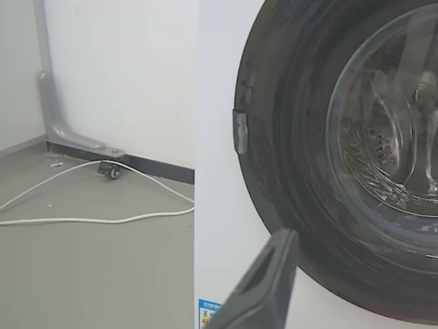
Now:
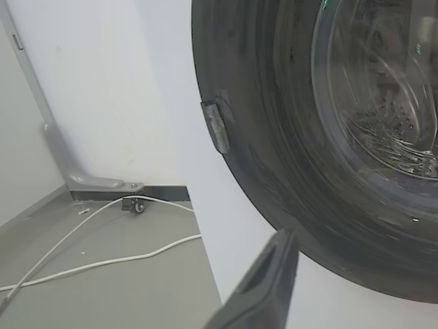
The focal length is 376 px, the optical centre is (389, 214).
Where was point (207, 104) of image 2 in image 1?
[239, 112]
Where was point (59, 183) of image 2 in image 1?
[40, 132]
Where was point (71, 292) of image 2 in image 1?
[31, 241]
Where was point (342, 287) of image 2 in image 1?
[306, 286]
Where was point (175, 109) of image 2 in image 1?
[205, 105]
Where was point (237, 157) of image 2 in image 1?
[249, 159]
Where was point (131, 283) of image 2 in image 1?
[94, 245]
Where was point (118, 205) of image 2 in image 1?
[95, 167]
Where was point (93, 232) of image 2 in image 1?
[63, 188]
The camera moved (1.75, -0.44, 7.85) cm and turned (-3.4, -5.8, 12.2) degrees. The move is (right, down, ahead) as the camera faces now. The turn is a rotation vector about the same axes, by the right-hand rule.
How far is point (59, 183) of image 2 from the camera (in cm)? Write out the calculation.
Match in image 1: (40, 132)
Lens distortion: too large to triangulate
Depth by eye ~ 103.0 cm
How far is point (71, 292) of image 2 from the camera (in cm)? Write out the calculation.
Match in image 1: (31, 241)
Lens distortion: too large to triangulate
Depth by eye ~ 79.9 cm
